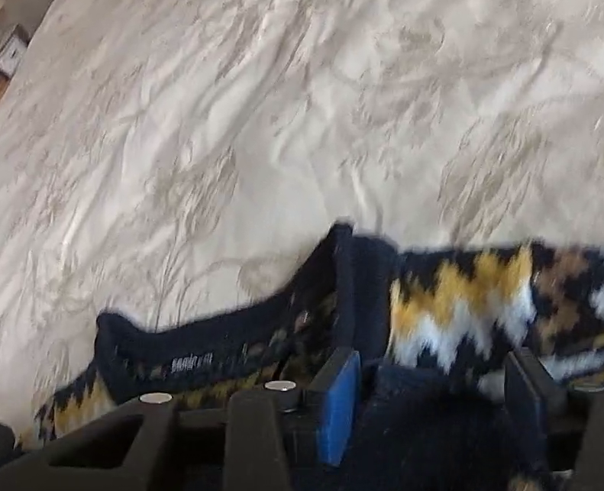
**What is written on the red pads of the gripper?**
The pads are blue, not red.

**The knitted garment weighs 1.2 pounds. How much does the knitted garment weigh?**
The knitted garment weighs 1.2 pounds.

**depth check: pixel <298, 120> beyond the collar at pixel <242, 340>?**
Yes

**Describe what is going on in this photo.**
A dark knitted garment with a yellow, white and brown zigzag pattern lies on a pale, shiny fabric with a faint leafy design. Black gripper parts with blue pads reach in from the bottom edge, close to the garment's neckline.

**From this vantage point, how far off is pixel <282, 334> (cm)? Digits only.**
24.9

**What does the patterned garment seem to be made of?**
It seems to be made of knitted yarn, such as wool or a wool-like fiber.

